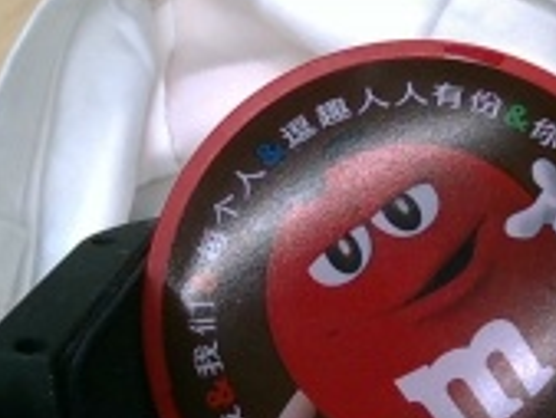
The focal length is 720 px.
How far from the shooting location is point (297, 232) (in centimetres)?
8.6

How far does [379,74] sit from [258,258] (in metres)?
0.027

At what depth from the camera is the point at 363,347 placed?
84 mm

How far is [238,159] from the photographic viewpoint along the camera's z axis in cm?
8.9

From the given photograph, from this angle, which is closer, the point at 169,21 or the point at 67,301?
the point at 67,301

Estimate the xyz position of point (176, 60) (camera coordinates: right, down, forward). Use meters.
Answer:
(-0.039, -0.057, 0.291)

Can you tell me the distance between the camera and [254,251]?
0.087 m

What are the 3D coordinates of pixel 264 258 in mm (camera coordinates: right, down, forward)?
(-1, 6, 87)

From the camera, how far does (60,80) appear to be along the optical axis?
0.251m

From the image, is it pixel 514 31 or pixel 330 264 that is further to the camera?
pixel 514 31

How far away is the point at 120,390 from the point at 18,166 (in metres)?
0.167

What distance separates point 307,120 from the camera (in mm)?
88

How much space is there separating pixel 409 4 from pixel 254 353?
19.0cm

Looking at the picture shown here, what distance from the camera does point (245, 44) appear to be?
28.9 cm

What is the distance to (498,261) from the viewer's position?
0.083 m

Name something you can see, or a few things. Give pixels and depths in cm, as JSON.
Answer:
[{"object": "round red candy tin", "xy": [422, 314], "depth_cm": 8.3}]

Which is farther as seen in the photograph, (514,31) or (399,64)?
(514,31)
